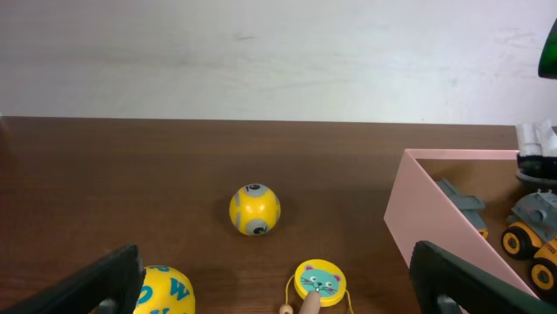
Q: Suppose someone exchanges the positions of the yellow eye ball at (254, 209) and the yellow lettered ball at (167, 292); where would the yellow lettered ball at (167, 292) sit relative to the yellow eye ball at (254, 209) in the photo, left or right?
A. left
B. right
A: B. right
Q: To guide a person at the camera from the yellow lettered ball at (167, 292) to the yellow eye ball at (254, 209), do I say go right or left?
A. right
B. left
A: A. right
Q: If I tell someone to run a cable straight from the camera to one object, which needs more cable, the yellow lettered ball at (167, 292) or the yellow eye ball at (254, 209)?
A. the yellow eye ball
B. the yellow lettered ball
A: A. the yellow eye ball
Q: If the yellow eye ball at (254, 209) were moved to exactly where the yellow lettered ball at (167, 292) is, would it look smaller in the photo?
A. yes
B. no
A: B. no
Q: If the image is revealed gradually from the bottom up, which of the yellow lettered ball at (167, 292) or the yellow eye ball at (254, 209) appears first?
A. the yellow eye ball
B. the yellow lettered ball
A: B. the yellow lettered ball
